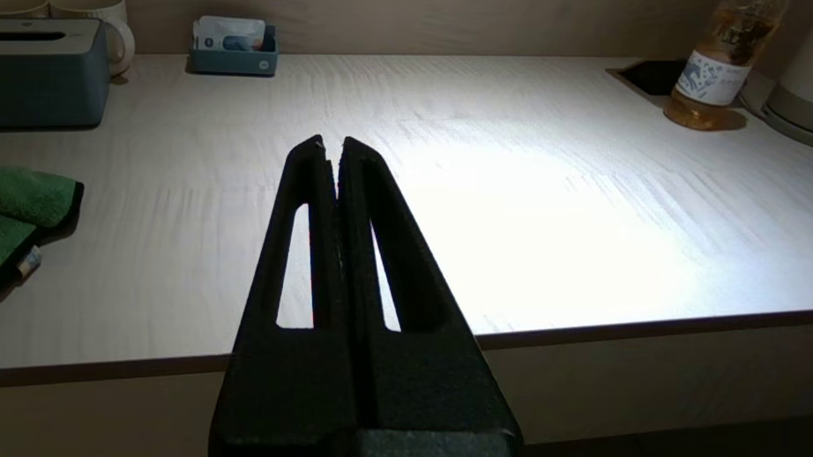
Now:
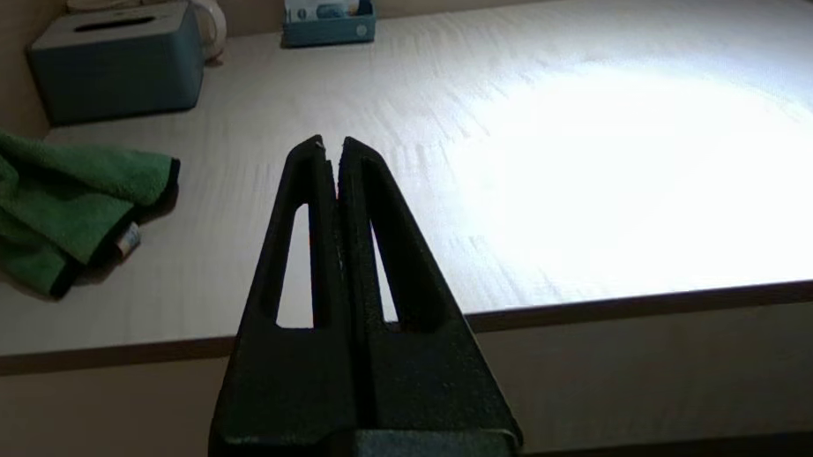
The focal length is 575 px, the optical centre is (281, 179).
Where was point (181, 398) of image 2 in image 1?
[73, 416]
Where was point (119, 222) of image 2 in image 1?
[21, 245]
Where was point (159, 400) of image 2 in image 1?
[51, 419]
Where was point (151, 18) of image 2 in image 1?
[60, 34]
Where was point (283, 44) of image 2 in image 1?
[188, 69]
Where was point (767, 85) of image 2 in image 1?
[588, 156]
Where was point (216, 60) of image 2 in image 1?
[121, 77]
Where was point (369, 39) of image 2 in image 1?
[270, 73]
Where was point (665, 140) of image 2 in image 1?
[508, 198]
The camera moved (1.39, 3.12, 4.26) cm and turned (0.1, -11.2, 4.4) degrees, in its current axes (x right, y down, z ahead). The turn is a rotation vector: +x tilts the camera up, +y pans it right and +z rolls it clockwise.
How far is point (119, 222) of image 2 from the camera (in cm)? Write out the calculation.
Match in image 1: (21, 245)
Lens distortion: small
Without the rotation = (21, 245) rotated by (-0.1, 11.2, -4.4) degrees = (152, 256)
Shift in y = 256 - 222 = 34 px
Pixels from centre = 256 - 179 = 77 px
Depth = (focal length × move down - pixels from centre × move ahead) / shift = (575 × 3.12 - 77 × 4.26) / 34 = (1794 - 328.02) / 34 = 1465.98 / 34 = 43.1 cm
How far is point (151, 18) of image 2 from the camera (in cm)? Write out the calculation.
Match in image 1: (60, 34)
Lens distortion: small
Without the rotation = (60, 34) rotated by (-0.1, 11.2, -4.4) degrees = (172, 55)
Shift in y = 55 - 18 = 37 px
Pixels from centre = 55 - 179 = -124 px
Depth = (focal length × move down - pixels from centre × move ahead) / shift = (575 × 3.12 - (-124) × 4.26) / 37 = (1794 - (-528.24)) / 37 = 2322.24 / 37 = 62.8 cm
